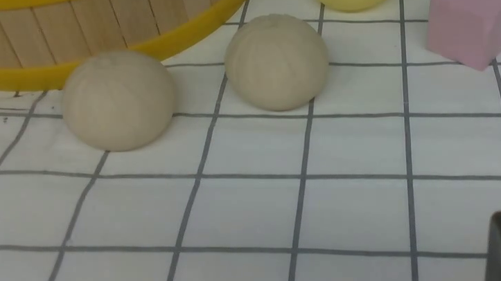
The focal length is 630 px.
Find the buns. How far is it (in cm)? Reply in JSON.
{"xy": [276, 61], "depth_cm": 30.1}
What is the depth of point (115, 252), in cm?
26.2
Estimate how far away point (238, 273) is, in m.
0.252
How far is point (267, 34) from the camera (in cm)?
30.3
